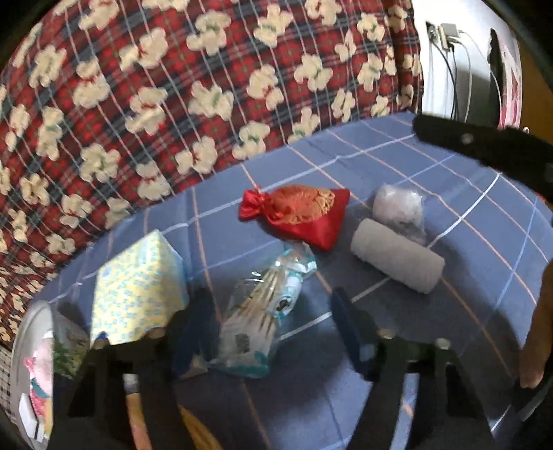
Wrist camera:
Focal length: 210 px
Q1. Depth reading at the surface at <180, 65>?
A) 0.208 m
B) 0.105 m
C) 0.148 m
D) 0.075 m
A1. A

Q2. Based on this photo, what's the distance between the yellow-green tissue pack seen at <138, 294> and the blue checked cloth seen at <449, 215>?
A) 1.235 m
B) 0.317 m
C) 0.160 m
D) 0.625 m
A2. B

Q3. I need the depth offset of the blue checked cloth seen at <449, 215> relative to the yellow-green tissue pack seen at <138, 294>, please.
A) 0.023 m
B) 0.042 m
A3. B

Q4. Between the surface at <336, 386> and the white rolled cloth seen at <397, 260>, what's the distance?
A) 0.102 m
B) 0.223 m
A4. A

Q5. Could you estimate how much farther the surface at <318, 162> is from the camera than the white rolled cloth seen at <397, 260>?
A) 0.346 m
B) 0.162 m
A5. B

